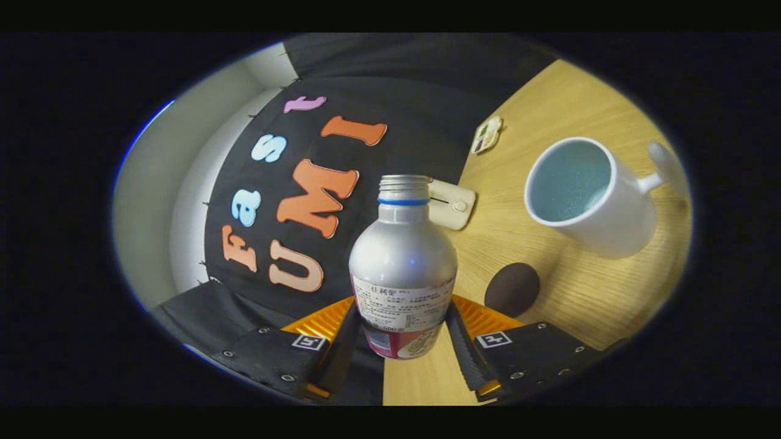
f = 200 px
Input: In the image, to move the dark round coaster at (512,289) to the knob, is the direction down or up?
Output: up
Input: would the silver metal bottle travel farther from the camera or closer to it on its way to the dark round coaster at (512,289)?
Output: farther
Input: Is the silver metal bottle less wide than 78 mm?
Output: yep
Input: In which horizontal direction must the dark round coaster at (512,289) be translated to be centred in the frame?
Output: left
